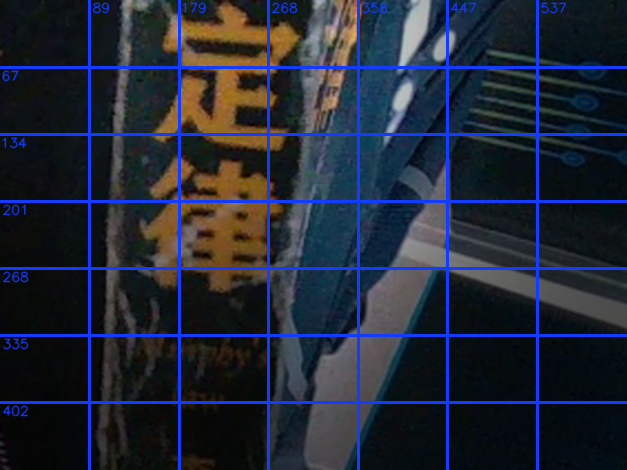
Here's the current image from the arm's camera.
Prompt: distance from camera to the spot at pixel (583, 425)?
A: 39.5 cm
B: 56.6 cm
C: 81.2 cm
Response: C

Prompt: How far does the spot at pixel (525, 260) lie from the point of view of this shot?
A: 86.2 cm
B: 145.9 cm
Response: A

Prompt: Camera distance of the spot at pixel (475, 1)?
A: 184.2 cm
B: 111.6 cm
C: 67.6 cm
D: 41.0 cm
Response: D

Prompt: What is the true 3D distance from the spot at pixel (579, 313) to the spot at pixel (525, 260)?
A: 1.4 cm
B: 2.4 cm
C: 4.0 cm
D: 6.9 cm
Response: D

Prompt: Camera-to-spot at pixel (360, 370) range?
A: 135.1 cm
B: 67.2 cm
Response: B

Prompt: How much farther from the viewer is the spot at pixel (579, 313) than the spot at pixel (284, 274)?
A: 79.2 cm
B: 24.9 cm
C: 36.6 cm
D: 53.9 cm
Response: A

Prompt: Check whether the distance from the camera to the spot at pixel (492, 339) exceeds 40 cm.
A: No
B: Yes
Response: B

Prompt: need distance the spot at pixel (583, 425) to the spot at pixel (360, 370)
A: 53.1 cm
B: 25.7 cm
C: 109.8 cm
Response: B

